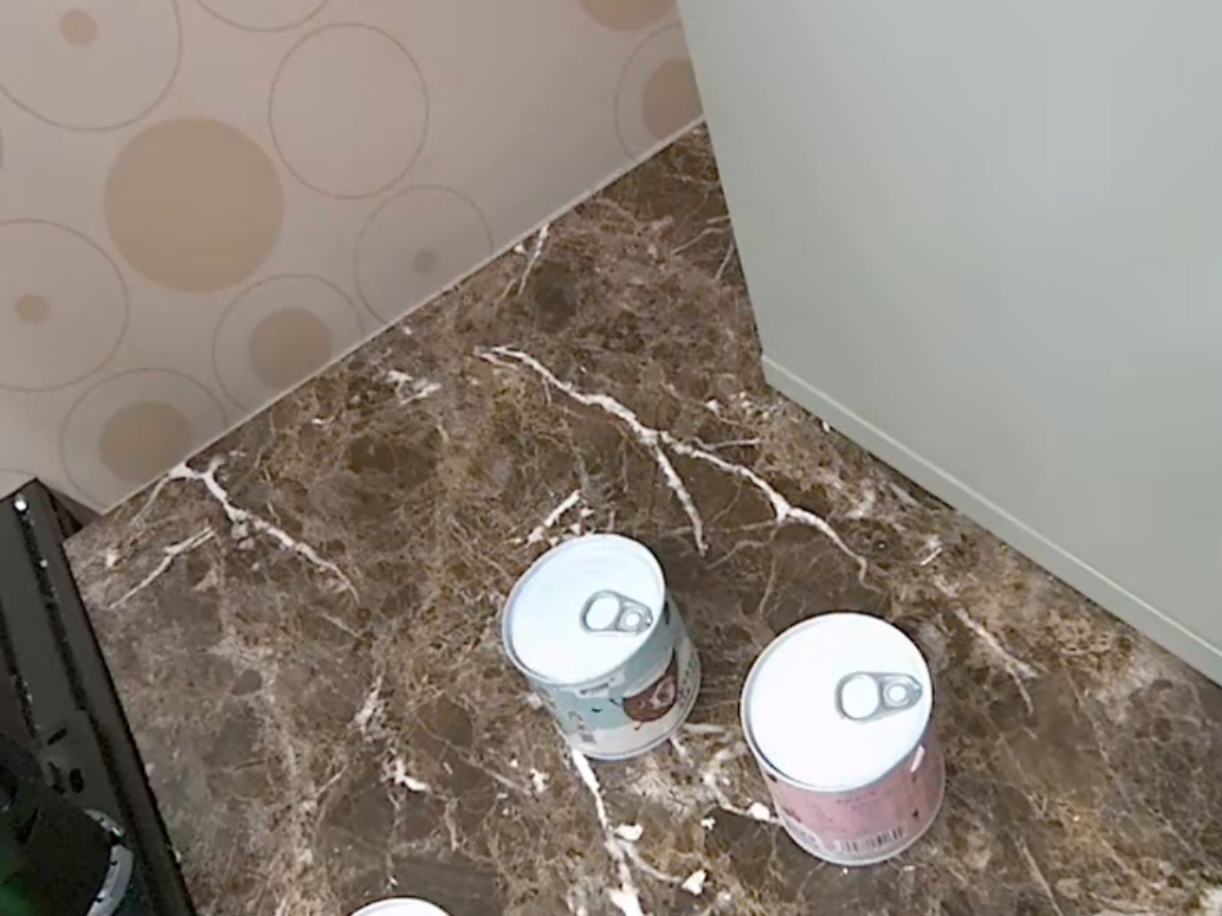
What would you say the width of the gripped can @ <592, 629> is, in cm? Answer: 6.9cm
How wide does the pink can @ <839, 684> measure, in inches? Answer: 2.7in
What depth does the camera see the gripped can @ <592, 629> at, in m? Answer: 0.489m
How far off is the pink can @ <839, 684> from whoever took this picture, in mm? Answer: 446mm
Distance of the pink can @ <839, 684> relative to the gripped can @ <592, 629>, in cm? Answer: 11.3cm
